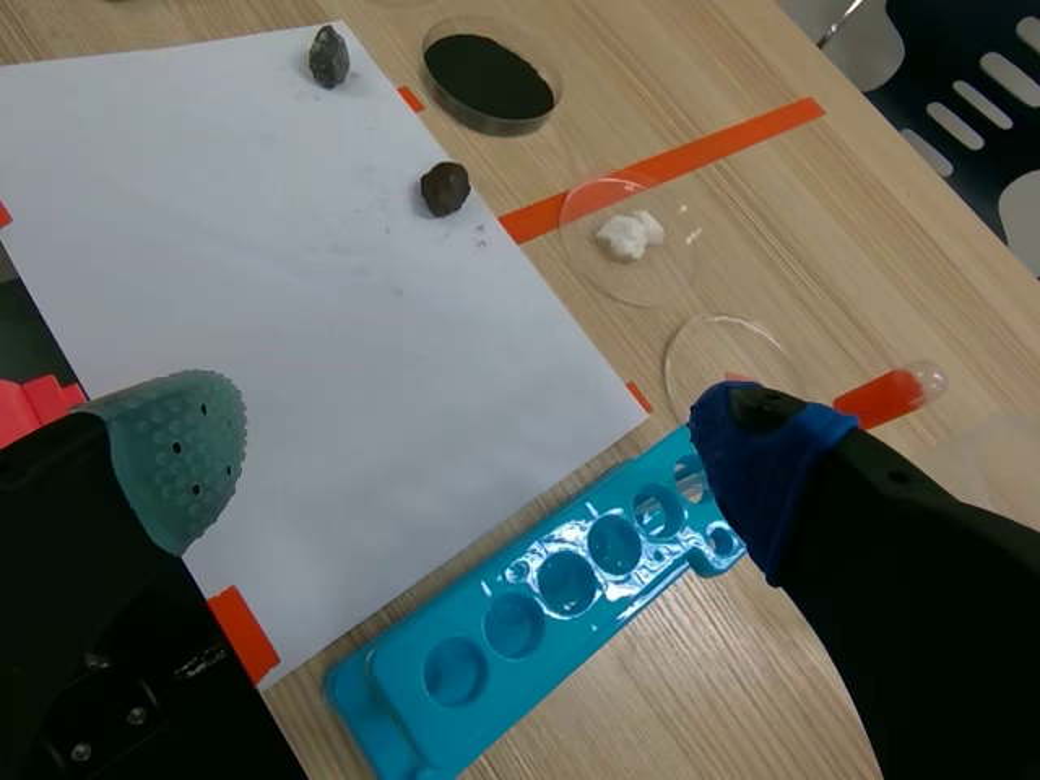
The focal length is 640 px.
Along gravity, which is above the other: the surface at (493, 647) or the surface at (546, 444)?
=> the surface at (493, 647)
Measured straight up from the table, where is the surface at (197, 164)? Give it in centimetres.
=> 0.0 centimetres
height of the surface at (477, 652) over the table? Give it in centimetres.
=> 2.6 centimetres
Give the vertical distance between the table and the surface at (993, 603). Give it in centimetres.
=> 21.9 centimetres
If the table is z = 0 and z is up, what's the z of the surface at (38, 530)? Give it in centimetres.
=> 17.9 centimetres
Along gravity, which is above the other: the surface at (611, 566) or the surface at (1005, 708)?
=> the surface at (1005, 708)
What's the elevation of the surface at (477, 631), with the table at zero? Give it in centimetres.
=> 2.7 centimetres
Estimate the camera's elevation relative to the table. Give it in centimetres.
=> 26.8 centimetres
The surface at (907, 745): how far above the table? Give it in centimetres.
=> 20.1 centimetres
